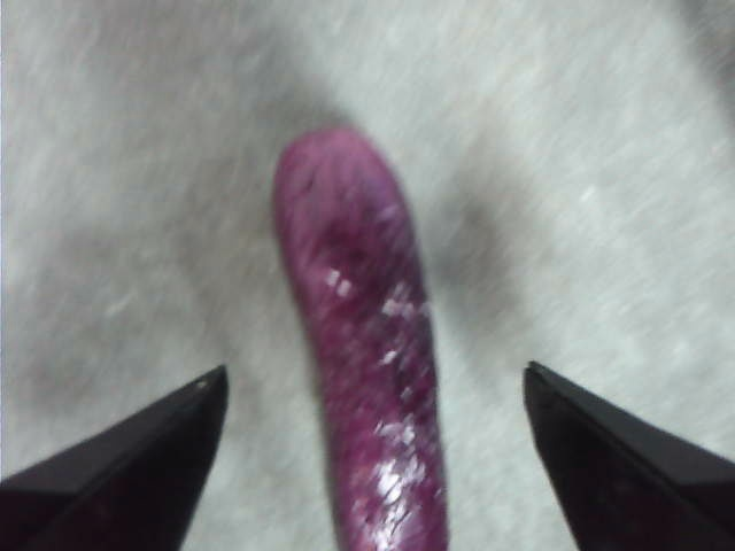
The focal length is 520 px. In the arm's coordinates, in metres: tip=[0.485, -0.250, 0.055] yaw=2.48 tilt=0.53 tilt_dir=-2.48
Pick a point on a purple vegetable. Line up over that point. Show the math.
Purple vegetable: at (346, 232)
Spot straight below the gripper: (375, 381)
Gap right in the image ≈ -0.008 m
Gap up in the image ≈ 0.038 m
Image right, in the arm's axes = (cos(yaw), sin(yaw)) = (cos(2.48), sin(2.48)) = (-0.789, 0.614)
Image up, in the arm's axes = (-sin(yaw), cos(yaw)) = (-0.614, -0.789)
Move = gap right · image right + gap up · image up = -0.008 · (-0.789, 0.614) + 0.038 · (-0.614, -0.789) = (-0.017, -0.035) m
New position = tip + move = (0.485, -0.250) + (-0.017, -0.035) = (0.468, -0.285) m
Length of the move = √((-0.017)² + (-0.035)²) = 0.039 m
Lined up before the move (within 0.02 m)? 0.039 ≥ 0.02, so no
